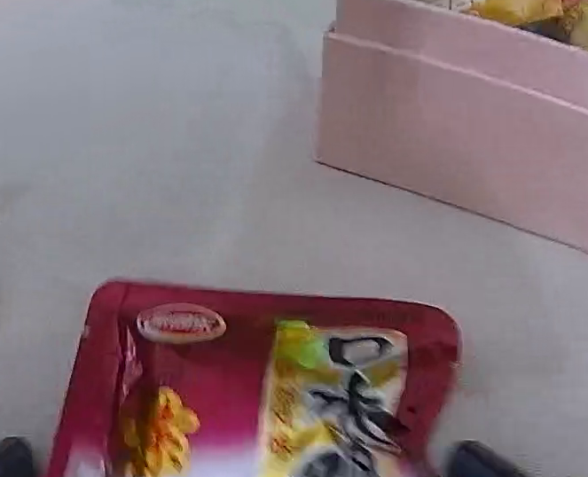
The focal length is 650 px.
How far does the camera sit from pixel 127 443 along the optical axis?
4.45 inches

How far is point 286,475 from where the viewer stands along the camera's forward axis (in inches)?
4.37

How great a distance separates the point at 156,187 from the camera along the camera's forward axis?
219mm

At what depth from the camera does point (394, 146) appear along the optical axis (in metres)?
0.214

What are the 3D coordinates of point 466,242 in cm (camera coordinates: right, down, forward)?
(5.6, 0.1, 20.9)

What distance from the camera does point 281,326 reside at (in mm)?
132

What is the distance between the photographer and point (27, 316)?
177 millimetres

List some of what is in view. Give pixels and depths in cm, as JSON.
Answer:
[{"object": "box", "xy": [585, 156], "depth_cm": 18.7}, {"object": "bench", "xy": [142, 121], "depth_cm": 24.6}, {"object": "flat crimson foil pouch", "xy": [253, 457], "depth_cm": 11.3}, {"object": "grey tablecloth", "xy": [71, 121], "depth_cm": 24.5}]

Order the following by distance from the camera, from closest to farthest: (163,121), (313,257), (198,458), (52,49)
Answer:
(198,458) → (313,257) → (163,121) → (52,49)

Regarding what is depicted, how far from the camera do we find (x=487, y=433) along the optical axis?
0.523 ft

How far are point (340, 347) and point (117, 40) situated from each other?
21.6 cm

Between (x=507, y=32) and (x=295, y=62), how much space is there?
0.402 feet

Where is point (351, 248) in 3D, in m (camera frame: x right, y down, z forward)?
(0.018, 0.003, 0.204)

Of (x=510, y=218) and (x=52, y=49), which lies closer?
(x=510, y=218)

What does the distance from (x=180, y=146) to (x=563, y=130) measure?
0.430ft

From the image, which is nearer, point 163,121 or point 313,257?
point 313,257

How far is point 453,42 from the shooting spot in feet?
0.604

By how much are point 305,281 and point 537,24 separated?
13.0 centimetres
